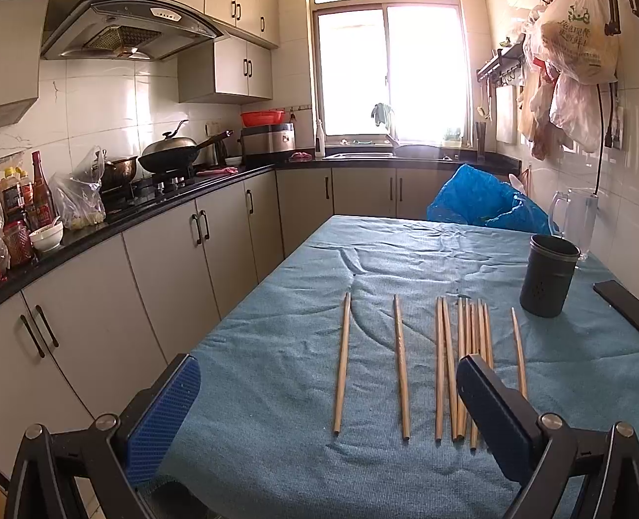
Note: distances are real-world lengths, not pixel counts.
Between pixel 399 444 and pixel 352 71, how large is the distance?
2411 millimetres

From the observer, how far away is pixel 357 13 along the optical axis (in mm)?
1772

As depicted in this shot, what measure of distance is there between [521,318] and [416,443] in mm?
259

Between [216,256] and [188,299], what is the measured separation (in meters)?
0.251

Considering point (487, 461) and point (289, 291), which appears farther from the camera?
point (289, 291)

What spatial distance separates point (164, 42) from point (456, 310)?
1.691 metres

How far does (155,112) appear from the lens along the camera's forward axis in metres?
1.424

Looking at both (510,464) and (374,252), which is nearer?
(510,464)

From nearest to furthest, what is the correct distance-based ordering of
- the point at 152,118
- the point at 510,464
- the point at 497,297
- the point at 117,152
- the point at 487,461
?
the point at 510,464 < the point at 487,461 < the point at 497,297 < the point at 117,152 < the point at 152,118

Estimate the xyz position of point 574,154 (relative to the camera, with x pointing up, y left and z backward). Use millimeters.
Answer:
(379, -888, -730)

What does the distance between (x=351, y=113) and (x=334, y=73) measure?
14.39 inches

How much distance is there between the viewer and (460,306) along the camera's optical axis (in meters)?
0.386

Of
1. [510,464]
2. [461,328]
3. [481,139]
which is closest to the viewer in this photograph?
[510,464]

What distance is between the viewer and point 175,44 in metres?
1.138

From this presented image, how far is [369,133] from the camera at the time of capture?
85.39 inches

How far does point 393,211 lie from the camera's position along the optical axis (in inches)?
66.31

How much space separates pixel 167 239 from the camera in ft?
3.333

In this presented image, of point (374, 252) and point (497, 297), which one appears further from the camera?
point (374, 252)

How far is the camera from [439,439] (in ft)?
0.662

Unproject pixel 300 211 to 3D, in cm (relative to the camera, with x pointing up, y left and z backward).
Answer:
(29.6, 12.0, -186.9)

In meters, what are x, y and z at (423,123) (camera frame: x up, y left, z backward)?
(1.012, -0.765, -1.991)

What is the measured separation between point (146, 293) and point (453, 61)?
234.9 cm

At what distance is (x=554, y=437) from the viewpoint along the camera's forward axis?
0.051 meters
